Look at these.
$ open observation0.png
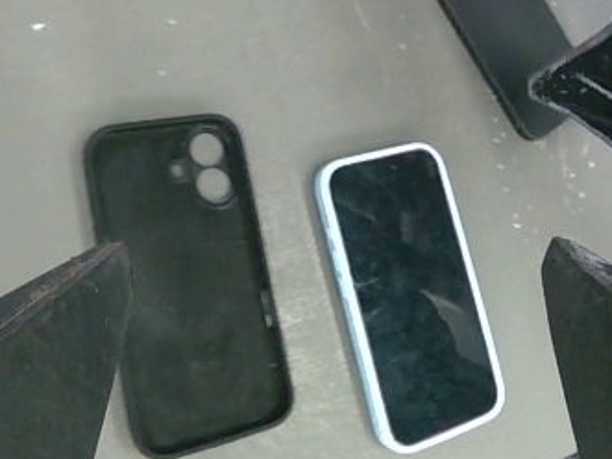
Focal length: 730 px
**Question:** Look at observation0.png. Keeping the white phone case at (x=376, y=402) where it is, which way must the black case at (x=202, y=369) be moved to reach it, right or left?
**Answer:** Right

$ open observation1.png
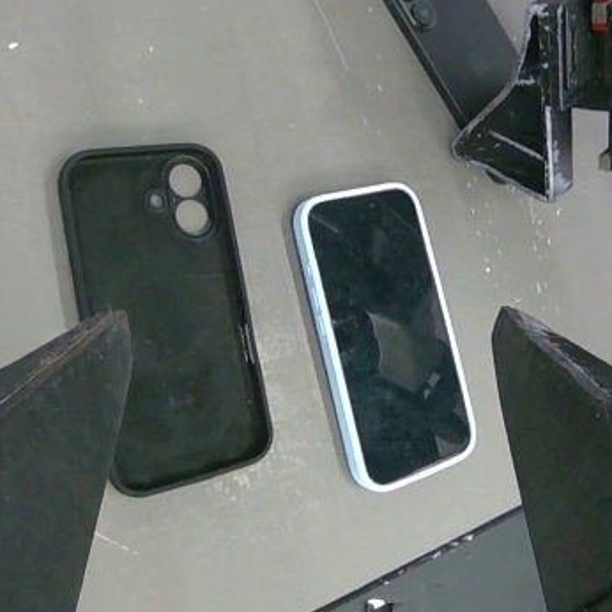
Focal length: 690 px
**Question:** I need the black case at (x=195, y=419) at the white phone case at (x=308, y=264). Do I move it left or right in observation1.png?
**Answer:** Right

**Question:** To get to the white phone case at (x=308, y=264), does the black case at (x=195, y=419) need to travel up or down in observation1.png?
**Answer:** Up

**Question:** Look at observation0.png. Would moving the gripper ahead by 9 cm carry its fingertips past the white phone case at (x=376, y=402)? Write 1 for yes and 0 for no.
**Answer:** 1

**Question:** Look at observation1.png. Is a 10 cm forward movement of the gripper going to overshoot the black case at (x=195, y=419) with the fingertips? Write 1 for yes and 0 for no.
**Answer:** 1

